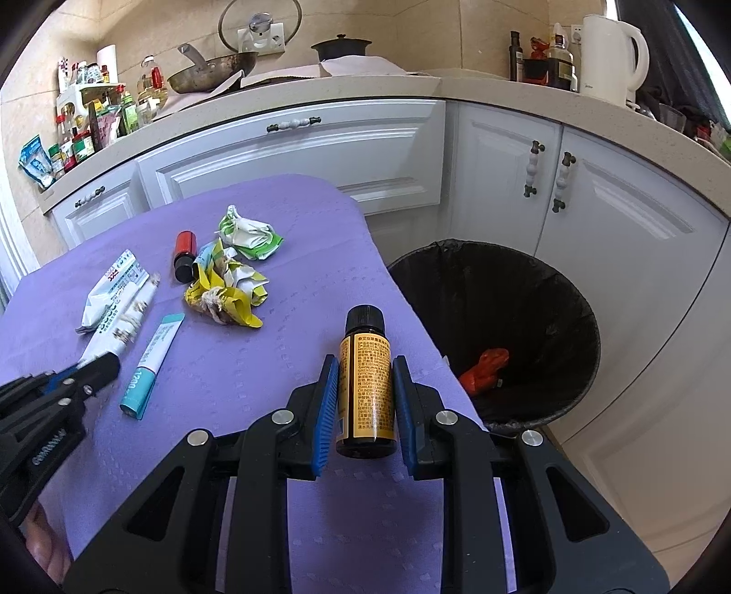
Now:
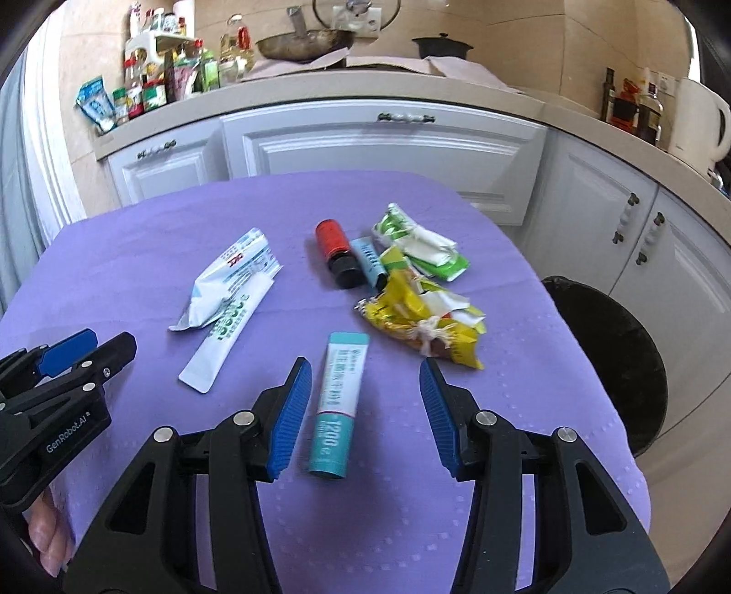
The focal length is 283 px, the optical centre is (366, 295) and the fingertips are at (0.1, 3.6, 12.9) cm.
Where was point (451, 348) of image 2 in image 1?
[225, 311]
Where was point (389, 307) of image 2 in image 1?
[198, 288]
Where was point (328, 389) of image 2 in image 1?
[144, 353]
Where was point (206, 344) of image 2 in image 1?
[93, 338]
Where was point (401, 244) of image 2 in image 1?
[228, 237]
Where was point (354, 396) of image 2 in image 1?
[159, 357]
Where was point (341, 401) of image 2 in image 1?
[147, 359]
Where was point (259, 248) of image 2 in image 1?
[130, 264]
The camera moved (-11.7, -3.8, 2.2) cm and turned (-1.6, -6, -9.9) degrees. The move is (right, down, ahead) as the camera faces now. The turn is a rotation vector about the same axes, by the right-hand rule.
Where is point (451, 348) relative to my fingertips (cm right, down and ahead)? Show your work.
In image 1: (225, 311)
Lens distortion: too large to triangulate
Depth ≈ 14.8 cm
Right of the camera ≈ 4.7 cm
Down from the camera ≈ 2.9 cm
Offset = (right, down, depth) − fingertips = (4.7, 2.9, 14.8) − (0.1, 3.6, 12.9) = (4.6, -0.7, 1.9) cm
If I closed now, would that point be between the fingertips? no
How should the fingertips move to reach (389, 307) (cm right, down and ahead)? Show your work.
In image 1: (198, 288)
Lens distortion: too large to triangulate
Depth ≈ 17.6 cm
Right of the camera = (x − centre x) × depth ÷ focal length = (389 − 366) × 17.6 ÷ 283 = 1.4 cm
Down from the camera = (y − centre y) × depth ÷ focal length = (307 − 295) × 17.6 ÷ 283 = 0.7 cm
Offset = (right, down, depth) − fingertips = (1.4, 0.7, 17.6) − (0.1, 3.6, 12.9) = (1.3, -2.9, 4.7) cm
If I closed now, would that point be between the fingertips? no
